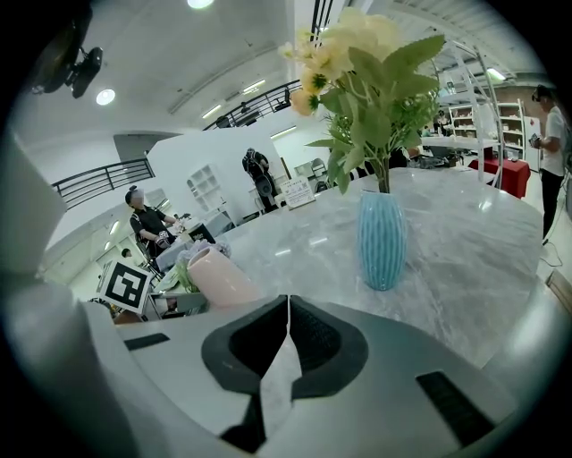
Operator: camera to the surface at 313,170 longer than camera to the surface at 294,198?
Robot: Yes.
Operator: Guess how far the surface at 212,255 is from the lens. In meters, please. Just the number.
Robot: 0.14
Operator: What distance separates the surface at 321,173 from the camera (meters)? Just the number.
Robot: 4.56
